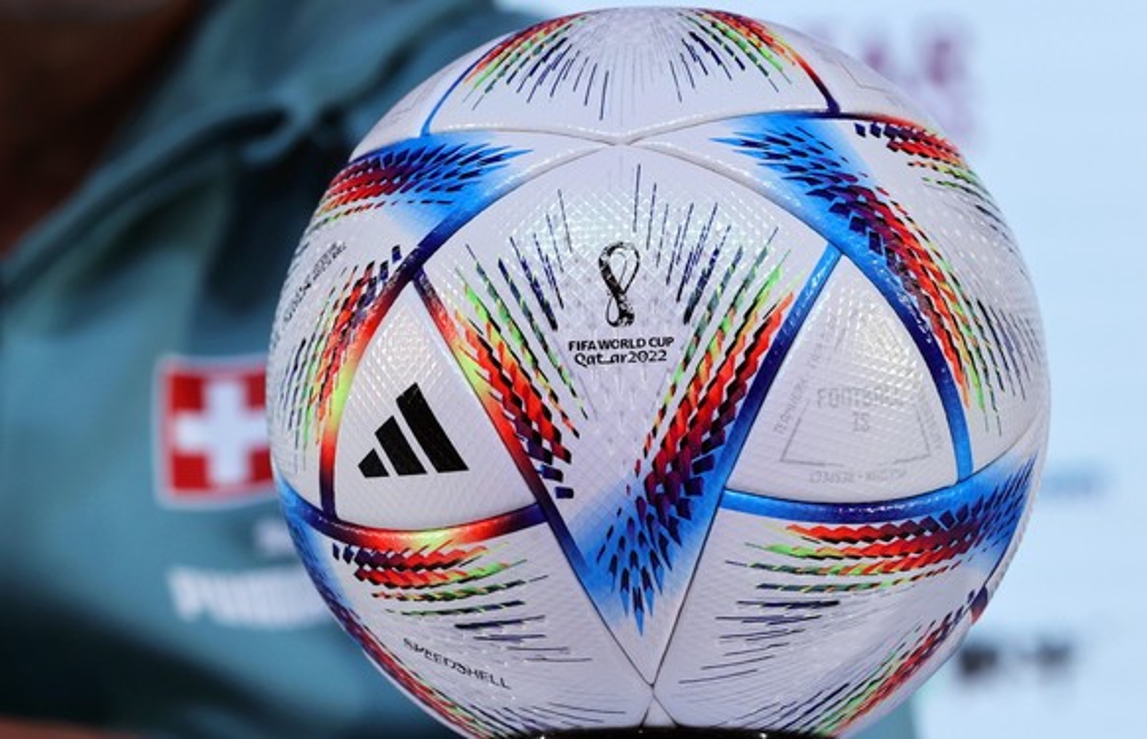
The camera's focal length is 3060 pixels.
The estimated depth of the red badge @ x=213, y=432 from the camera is 128 centimeters.
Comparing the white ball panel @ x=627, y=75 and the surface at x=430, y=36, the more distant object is the surface at x=430, y=36.
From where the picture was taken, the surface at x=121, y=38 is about 134 centimeters away.
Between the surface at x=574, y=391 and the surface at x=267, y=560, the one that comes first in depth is the surface at x=574, y=391.
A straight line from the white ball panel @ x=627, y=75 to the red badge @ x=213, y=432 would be 47 centimeters long.
